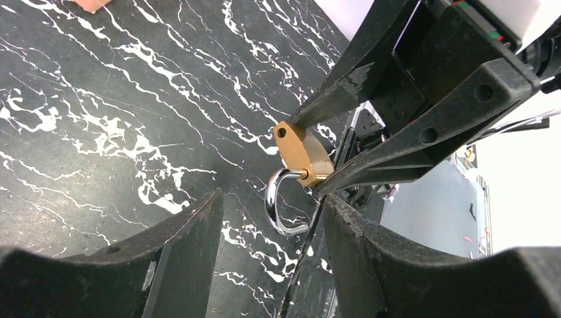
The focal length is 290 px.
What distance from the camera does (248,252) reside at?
34.1cm

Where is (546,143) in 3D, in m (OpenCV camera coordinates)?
(2.234, -0.151, 2.332)

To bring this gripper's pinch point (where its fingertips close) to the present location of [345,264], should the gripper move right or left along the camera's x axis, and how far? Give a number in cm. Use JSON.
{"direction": "right", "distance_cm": 2.7}

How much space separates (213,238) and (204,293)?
2.2cm

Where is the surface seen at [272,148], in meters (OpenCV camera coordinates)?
(-0.004, -0.019, 0.413)

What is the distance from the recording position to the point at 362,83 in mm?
202

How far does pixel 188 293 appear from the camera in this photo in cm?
9.1

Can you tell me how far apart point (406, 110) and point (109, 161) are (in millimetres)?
272

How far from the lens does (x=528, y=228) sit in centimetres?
211.0

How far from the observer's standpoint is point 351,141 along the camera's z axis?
1.721 feet

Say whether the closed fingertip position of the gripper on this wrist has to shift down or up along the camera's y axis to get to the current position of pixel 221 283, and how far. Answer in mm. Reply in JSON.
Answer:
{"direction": "down", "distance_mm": 116}

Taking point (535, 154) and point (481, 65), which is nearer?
point (481, 65)

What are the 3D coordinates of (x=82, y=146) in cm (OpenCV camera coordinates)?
(-18.5, -1.4, 27.2)

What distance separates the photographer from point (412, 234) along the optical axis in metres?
0.565

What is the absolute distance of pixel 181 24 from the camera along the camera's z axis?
0.382 m

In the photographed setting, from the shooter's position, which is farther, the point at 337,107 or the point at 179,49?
the point at 179,49

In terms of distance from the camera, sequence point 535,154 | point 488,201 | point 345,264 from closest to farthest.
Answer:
point 345,264, point 488,201, point 535,154

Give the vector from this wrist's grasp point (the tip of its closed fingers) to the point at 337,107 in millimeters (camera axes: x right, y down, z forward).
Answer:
(49, -58, 66)

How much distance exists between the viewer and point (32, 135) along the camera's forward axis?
0.823 ft

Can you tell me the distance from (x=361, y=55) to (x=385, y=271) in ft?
0.494

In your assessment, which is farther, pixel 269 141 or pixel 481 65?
pixel 269 141

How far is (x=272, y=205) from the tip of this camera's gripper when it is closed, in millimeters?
10

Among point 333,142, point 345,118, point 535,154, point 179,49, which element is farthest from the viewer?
point 535,154

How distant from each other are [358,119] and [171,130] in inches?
14.43

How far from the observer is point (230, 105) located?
39.1 centimetres

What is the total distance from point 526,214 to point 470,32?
2764 mm
